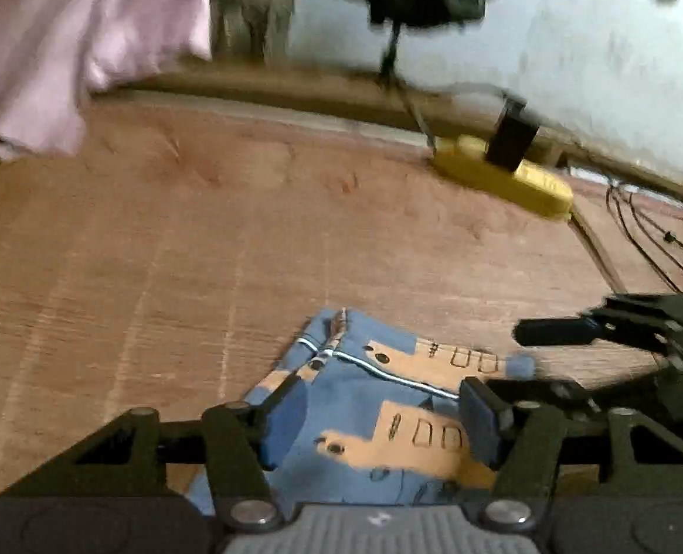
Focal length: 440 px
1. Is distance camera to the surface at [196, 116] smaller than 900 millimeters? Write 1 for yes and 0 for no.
1
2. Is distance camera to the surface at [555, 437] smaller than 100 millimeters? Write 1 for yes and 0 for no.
1
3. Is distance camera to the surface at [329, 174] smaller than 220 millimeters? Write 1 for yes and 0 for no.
0
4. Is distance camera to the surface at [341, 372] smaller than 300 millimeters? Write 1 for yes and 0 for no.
1
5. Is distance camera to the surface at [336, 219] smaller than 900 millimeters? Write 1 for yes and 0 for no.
1
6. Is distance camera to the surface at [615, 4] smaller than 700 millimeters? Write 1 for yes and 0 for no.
0
